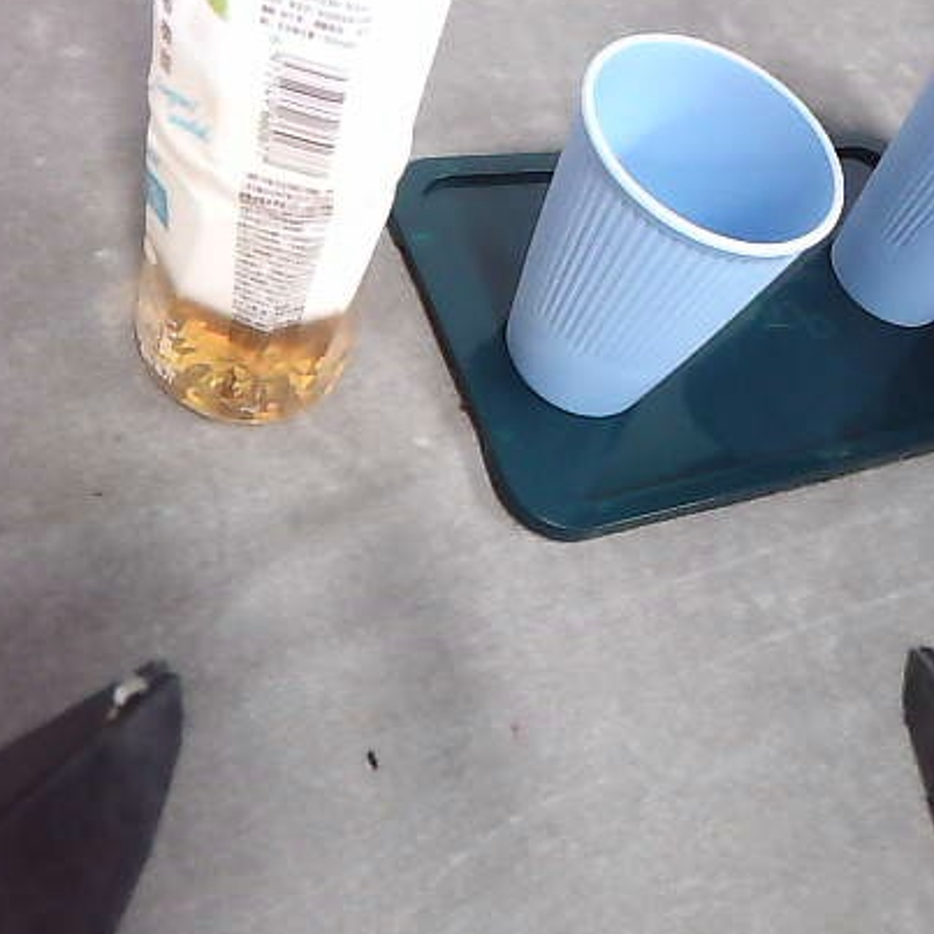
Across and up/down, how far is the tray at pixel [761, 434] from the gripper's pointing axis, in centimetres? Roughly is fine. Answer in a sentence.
The sideways and vertical offset from the gripper's axis to the tray at pixel [761, 434] is 8 centimetres to the right and 7 centimetres down.
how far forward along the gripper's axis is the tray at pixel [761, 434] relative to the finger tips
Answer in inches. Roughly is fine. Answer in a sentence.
The axial distance from the jaws to the tray at pixel [761, 434] is 11 inches.
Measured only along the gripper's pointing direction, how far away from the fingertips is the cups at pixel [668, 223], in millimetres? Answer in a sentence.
For the fingertips to be even with the cups at pixel [668, 223], the arm must advance 178 millimetres.
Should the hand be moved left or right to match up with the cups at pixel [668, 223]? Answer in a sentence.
To bring the tool in line with the cups at pixel [668, 223], nudge it right.
